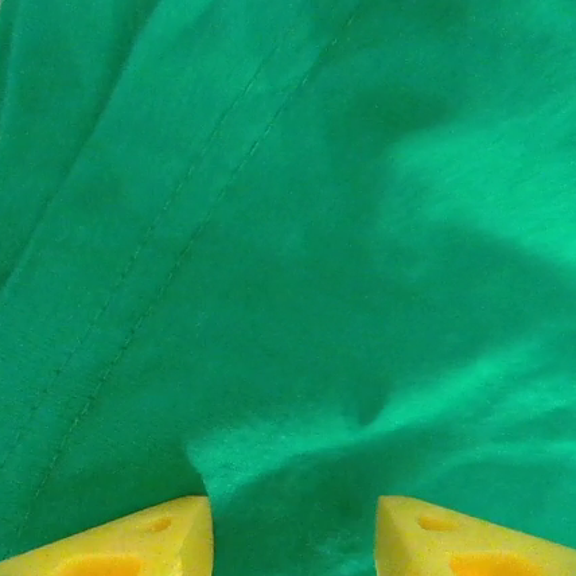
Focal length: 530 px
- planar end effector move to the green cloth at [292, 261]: left 0.0 cm, up 4.3 cm
